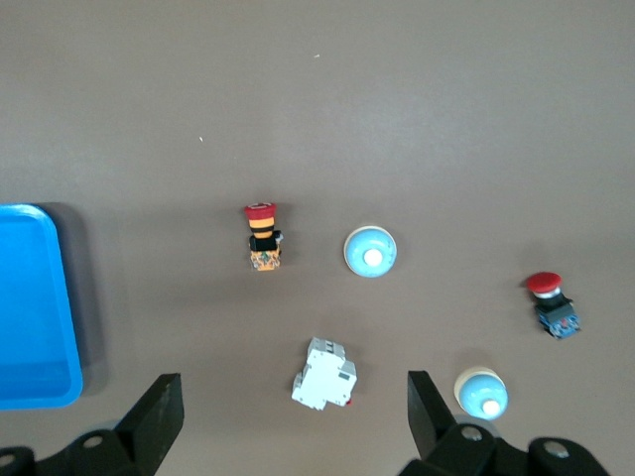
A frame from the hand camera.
Estimate depth: the white breaker at 324,375. (Unit: centimetres) Format: JSON Answer: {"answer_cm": 47.6}
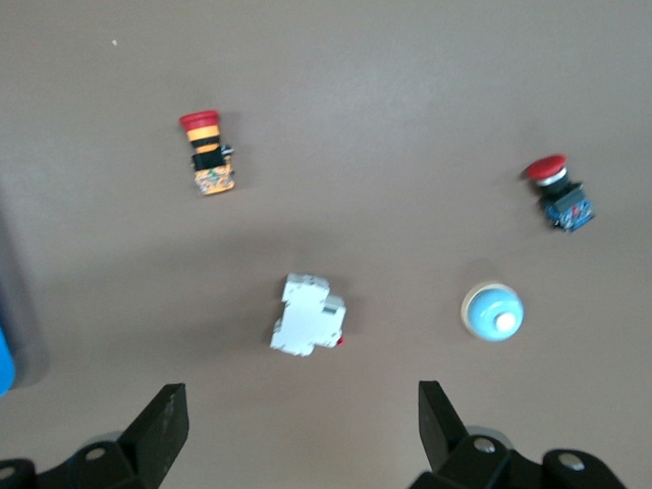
Estimate depth: the bell at 492,313. (Unit: centimetres) Format: JSON Answer: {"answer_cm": 42.1}
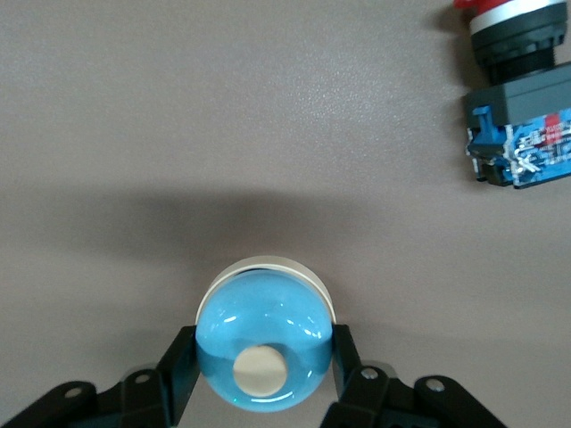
Estimate depth: the blue bell at 262,343. (Unit: centimetres) Format: JSON Answer: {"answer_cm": 12.7}
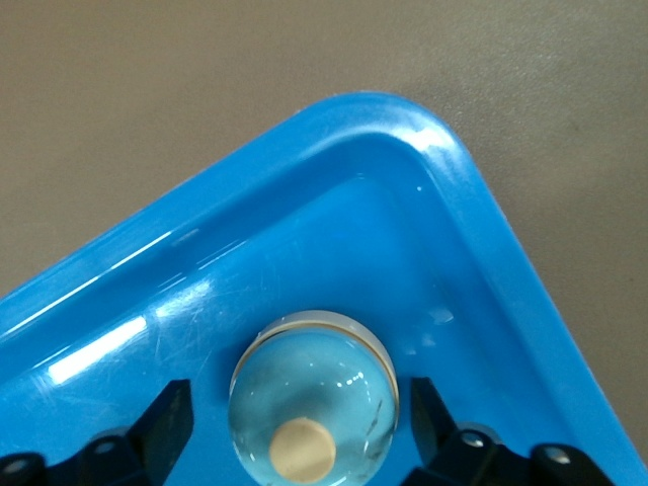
Estimate depth: point 181,435. (Unit: centimetres) Format: JSON Answer: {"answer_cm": 14.0}
